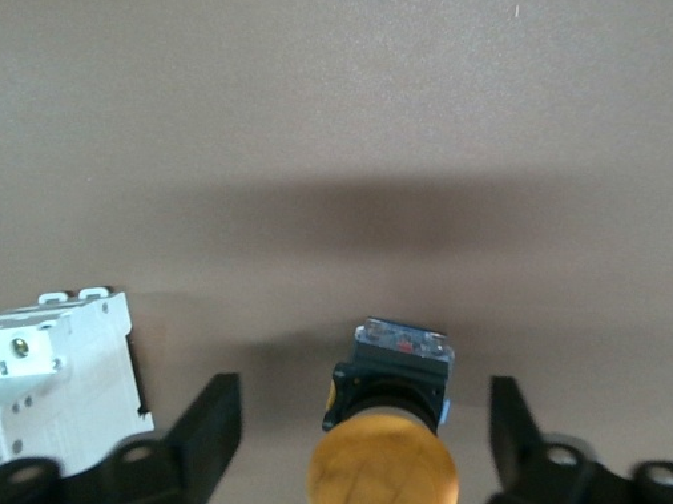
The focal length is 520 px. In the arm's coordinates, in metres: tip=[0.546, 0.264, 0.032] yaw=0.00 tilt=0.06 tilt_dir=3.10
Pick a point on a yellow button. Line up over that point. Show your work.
Yellow button: pixel (379, 474)
Spot straight below the gripper: (369, 396)
Gap right in the picture: about 0.007 m
Gap up in the picture: about -0.002 m
Picture right, in the arm's axes = (cos(yaw), sin(yaw)) = (cos(0.00), sin(0.00)) = (1.000, 0.000)
Picture up, in the arm's axes = (-sin(yaw), cos(yaw)) = (0.000, 1.000)
Move = gap right * picture right + gap up * picture up = 0.007 * (1.000, 0.000) + (-0.002) * (0.000, 1.000) = (0.007, -0.002) m
Target = tip + move = (0.546, 0.264) + (0.007, -0.002) = (0.553, 0.262) m
Length of the move = sqrt(0.007^2 + (-0.002)^2) = 0.007 m
Lined up to begin with (within 0.02 m)? 0.007 < 0.02, so yes
